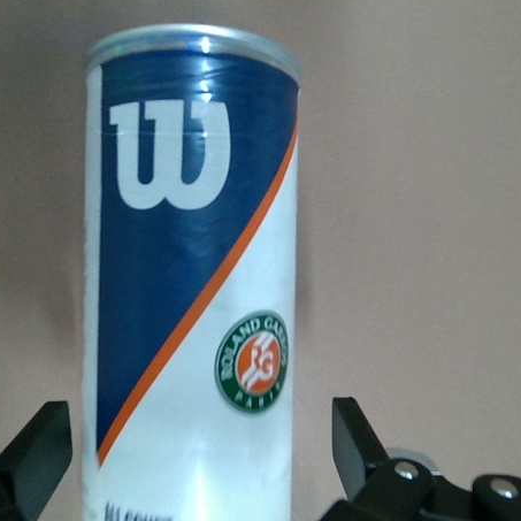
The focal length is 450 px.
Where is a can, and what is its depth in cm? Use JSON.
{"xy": [191, 129], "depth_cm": 11.7}
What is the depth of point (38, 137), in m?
0.193
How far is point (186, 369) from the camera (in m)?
0.118
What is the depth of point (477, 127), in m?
0.222
